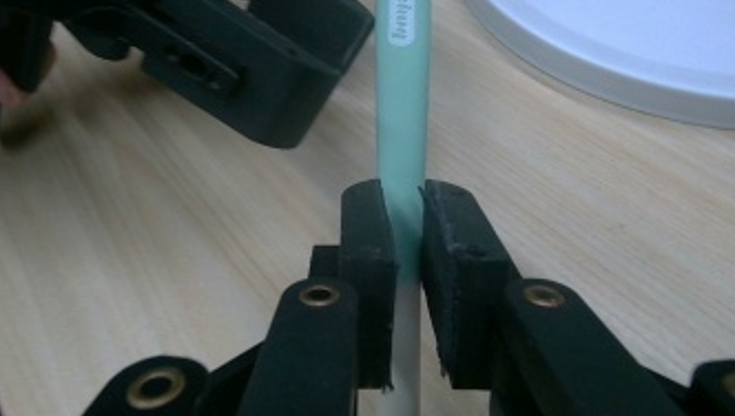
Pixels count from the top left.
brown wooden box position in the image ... no brown wooden box in view
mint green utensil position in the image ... x=401, y=58
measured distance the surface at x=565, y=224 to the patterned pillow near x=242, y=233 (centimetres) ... not in view
